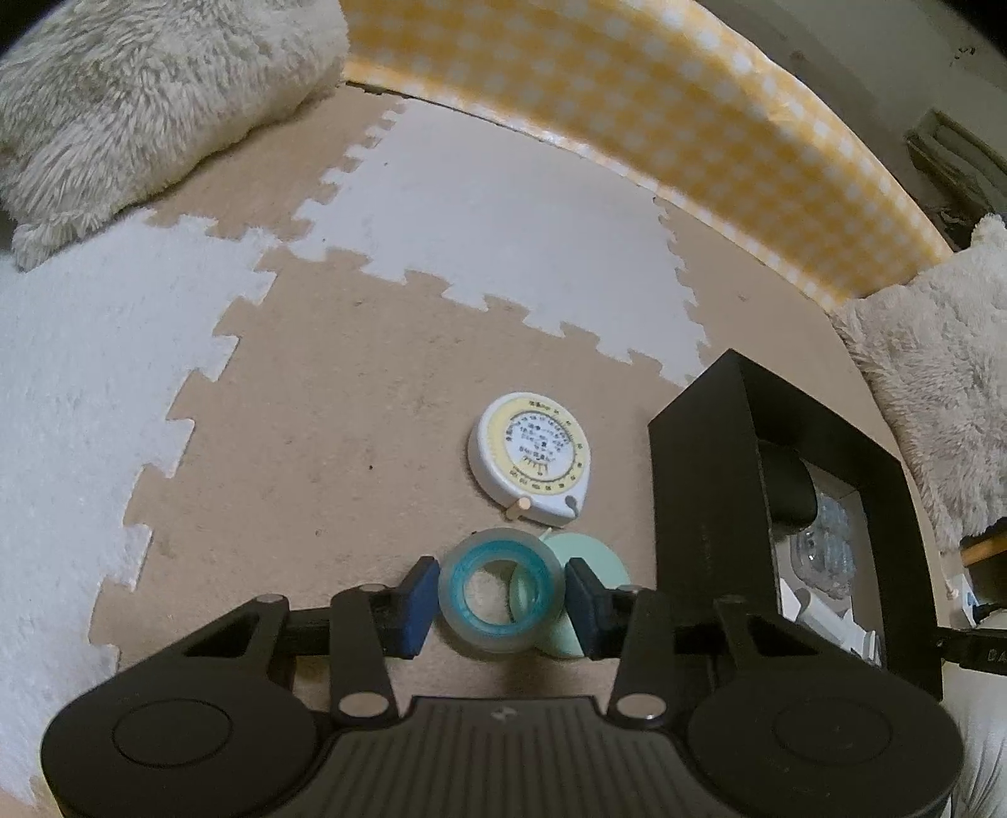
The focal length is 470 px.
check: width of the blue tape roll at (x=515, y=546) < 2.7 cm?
no

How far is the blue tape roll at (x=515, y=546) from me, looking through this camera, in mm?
about 154 mm

